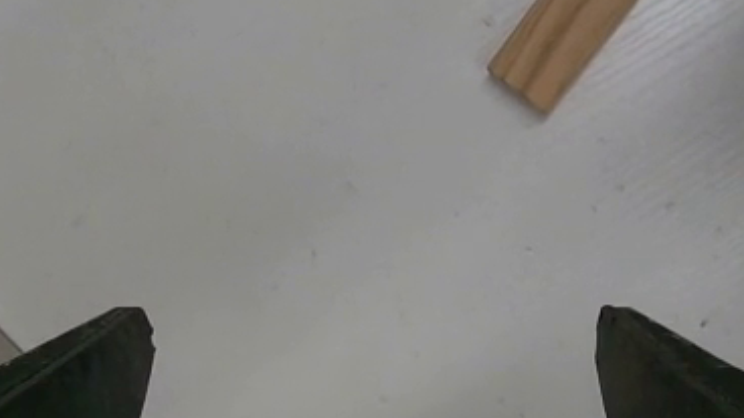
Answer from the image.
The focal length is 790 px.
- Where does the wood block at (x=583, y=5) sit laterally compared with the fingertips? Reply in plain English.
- To be in line with the wood block at (x=583, y=5), the fingertips should slide 77 millimeters to the right.
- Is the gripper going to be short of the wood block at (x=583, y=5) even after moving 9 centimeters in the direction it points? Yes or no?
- Yes.
